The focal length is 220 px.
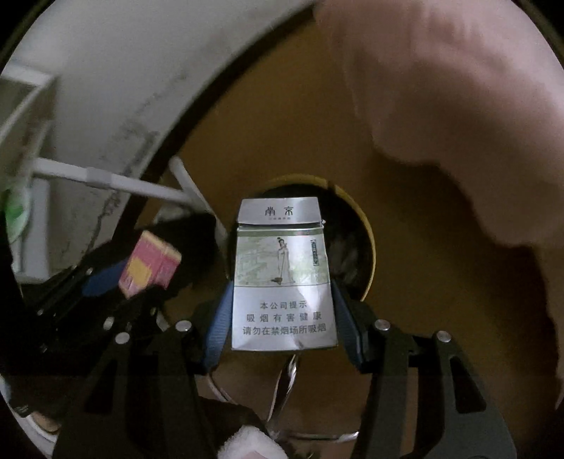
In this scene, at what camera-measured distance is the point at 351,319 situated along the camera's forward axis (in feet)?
0.271

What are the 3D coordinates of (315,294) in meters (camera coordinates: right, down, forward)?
(0.018, 0.031, 0.107)

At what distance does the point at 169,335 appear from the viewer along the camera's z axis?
0.065 metres

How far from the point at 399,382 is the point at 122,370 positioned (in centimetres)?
8.4

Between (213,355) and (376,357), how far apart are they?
0.198 ft

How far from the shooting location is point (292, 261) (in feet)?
0.379

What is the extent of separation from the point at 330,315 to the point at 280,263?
0.127 feet

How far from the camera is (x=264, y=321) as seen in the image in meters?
0.101

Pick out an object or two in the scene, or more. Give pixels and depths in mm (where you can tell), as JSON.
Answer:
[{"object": "snack box", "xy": [150, 265]}, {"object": "silver cigarette pack", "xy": [282, 279], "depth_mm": 111}]

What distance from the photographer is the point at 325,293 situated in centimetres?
10.8

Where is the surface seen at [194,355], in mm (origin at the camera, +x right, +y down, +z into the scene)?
(-30, 42, 62)

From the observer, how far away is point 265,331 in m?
0.099

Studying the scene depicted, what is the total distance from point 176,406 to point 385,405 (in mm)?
55

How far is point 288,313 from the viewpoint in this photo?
103 millimetres

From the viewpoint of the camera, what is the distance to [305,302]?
10.5cm
